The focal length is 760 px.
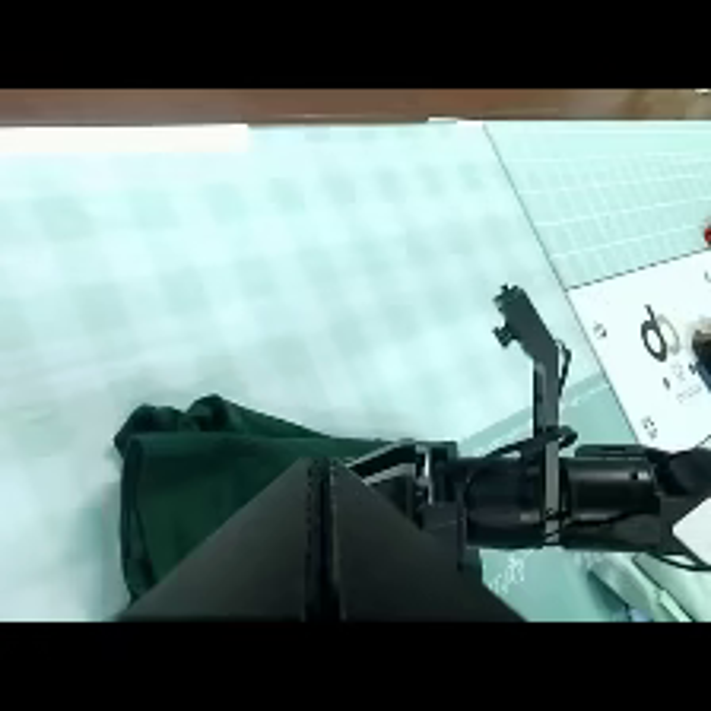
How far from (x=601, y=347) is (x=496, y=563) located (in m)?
0.393

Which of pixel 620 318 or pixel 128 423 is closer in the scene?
pixel 128 423

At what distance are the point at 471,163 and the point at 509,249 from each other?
0.122 metres

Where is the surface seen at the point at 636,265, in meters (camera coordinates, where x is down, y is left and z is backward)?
(-0.156, -0.461, -1.151)

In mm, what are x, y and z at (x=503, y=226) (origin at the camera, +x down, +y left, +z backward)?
(-178, -217, -964)

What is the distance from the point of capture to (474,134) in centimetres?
100.2

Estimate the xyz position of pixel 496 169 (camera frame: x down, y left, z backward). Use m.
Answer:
(-0.261, -0.218, -1.003)

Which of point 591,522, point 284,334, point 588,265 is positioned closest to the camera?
point 591,522

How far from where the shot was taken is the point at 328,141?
81.8 cm

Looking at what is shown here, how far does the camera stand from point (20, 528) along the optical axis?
19.32 inches

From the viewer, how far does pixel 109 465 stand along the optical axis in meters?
0.541

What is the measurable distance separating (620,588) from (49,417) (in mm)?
615

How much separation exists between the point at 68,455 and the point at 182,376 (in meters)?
0.114

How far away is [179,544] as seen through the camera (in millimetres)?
538

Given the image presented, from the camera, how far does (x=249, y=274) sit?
68.4cm

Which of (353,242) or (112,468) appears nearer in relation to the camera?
(112,468)

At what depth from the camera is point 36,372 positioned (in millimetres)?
534

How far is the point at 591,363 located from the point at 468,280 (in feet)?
0.729

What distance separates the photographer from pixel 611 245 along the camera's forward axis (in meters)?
1.122

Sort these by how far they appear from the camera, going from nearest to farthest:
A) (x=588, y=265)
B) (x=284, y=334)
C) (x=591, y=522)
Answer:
(x=591, y=522) < (x=284, y=334) < (x=588, y=265)

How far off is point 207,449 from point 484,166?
0.601 meters

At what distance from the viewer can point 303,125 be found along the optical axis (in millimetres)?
803
